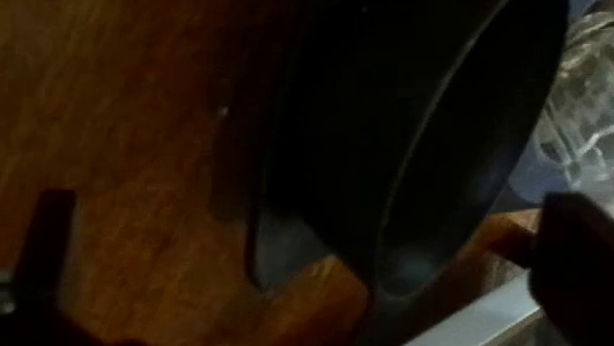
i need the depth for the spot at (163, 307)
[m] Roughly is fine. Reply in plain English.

In this image, the depth of the spot at (163, 307) is roughly 0.26 metres.

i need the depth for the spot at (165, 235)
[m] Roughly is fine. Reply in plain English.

In this image, the depth of the spot at (165, 235) is roughly 0.25 metres.

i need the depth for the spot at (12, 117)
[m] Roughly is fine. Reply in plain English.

In this image, the depth of the spot at (12, 117) is roughly 0.20 metres.

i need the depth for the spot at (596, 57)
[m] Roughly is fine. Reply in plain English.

In this image, the depth of the spot at (596, 57) is roughly 0.29 metres.

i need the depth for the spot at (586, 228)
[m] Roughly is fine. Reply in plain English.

In this image, the depth of the spot at (586, 228) is roughly 0.15 metres.

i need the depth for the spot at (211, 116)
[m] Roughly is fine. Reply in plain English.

In this image, the depth of the spot at (211, 116) is roughly 0.24 metres.

